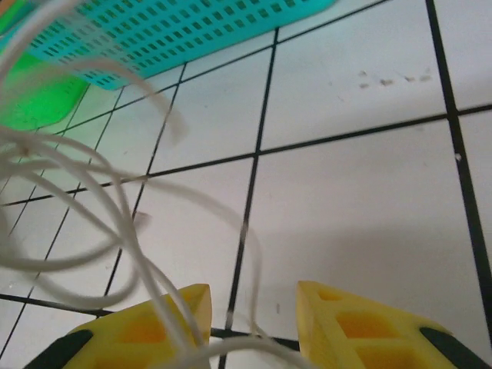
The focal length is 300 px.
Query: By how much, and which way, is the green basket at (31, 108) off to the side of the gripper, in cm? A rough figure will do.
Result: Around 27 centimeters to the left.
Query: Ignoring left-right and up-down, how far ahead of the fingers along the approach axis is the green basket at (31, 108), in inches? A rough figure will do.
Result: Looks like 12 inches.
